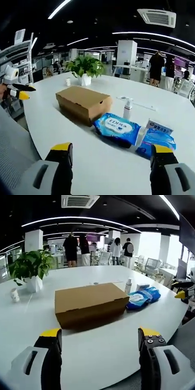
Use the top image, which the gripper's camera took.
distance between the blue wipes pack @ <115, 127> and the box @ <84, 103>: 16.0 centimeters
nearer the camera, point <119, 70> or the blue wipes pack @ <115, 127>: The blue wipes pack @ <115, 127>
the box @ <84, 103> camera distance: 35.8 centimeters
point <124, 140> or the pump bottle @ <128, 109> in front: Point <124, 140>
